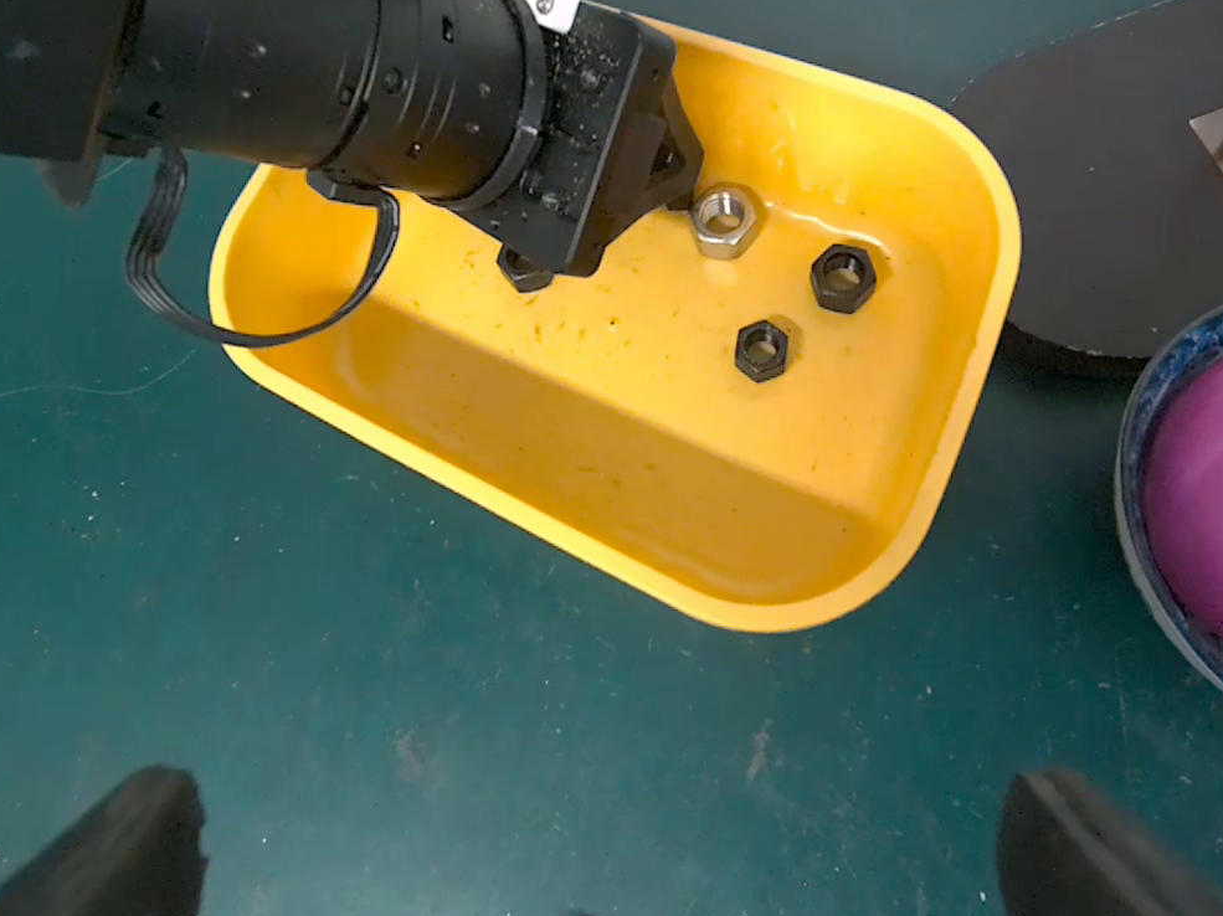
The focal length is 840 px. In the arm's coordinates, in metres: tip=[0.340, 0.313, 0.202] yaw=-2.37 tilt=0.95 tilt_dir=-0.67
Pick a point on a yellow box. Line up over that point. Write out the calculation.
Yellow box: pixel (657, 495)
Going straight down, the gripper lands at: (682, 817)
Error right in the image ≈ -0.004 m
Error up in the image ≈ 0.093 m
Image right, in the arm's axes = (cos(yaw), sin(yaw)) = (cos(-2.37), sin(-2.37)) = (-0.717, -0.697)
Image up, in the arm's axes = (-sin(yaw), cos(yaw)) = (0.697, -0.717)
Move = error right × image right + error up × image up = -0.004 × (-0.717, -0.697) + 0.093 × (0.697, -0.717) = (0.068, -0.064) m
Target = tip + move = (0.340, 0.313) + (0.068, -0.064) = (0.408, 0.249) m
Length of the move = √(0.068² + (-0.064)²) = 0.093 m
Lined up before moving (within 0.02 m)? 0.093 ≥ 0.02, so no
